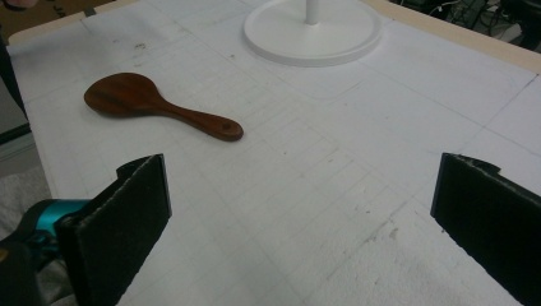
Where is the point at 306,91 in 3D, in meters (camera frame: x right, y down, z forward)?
(0.044, -0.074, 0.334)

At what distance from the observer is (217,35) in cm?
43.6

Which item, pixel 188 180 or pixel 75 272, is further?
pixel 188 180

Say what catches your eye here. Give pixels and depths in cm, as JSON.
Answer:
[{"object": "spoon", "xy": [153, 103], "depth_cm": 31.7}]

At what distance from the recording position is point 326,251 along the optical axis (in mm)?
211

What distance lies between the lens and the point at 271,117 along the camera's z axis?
30.8 cm

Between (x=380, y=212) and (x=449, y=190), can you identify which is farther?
(x=380, y=212)

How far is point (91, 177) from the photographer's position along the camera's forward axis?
0.271 m

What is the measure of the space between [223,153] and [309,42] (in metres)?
0.212

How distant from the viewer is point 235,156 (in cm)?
27.7

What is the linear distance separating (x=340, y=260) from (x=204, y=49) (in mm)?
347

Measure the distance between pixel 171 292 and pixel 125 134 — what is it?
185mm

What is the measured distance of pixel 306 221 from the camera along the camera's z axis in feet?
0.747

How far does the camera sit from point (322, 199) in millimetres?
239

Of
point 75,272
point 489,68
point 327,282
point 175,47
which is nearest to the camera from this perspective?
point 75,272

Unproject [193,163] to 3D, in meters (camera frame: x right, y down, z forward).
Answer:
(-0.076, 0.011, 0.274)

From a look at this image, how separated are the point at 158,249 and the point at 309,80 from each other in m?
0.250

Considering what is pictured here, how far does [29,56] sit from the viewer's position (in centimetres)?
43.3
